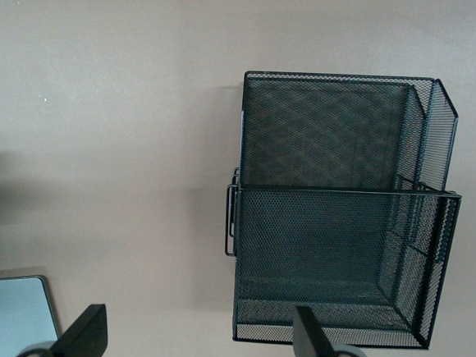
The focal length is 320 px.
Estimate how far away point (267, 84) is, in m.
0.468
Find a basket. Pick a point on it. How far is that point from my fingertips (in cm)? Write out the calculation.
Where the fingertips would meet: at (203, 314), depth: about 16.4 cm
Basket: at (341, 213), depth: about 50.6 cm
Ahead = object depth - fingertip depth = 50.6 - 16.4 = 34.2 cm
Right of the fingertips: about 19.8 cm
Down from the fingertips: about -3.5 cm
Distance = sqrt(ahead^2 + right^2 + down^2) = sqrt(34.2^2 + 19.8^2 + (-3.5)^2) = 39.7 cm
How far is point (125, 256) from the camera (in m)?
0.545
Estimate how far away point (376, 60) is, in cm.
45.6
